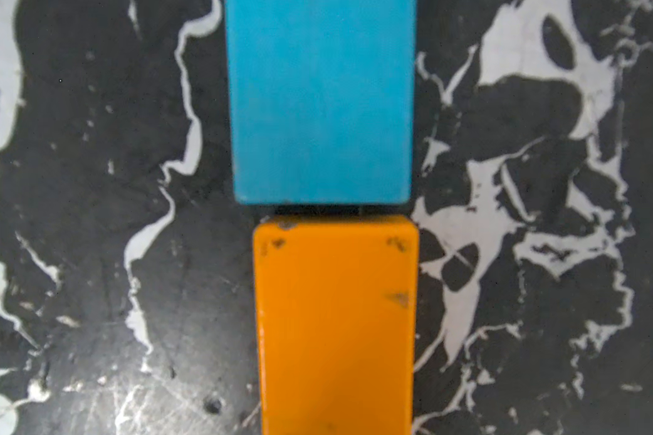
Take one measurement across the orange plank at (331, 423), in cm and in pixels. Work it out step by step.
Physical size ~ 2.5 cm
Edges: (262, 423), (410, 423)
Size in the image = 410 - 262 = 148 px
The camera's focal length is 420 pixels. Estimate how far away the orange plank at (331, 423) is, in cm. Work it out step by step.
Depth = focal length * physical size / size in the image = 420 * 2.5 / 148 = 7.1 cm
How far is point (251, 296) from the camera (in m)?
0.09
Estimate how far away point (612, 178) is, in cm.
8.4
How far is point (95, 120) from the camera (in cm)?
8.1
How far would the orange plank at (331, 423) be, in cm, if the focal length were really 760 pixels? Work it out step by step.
Depth = focal length * physical size / size in the image = 760 * 2.5 / 148 = 12.8 cm
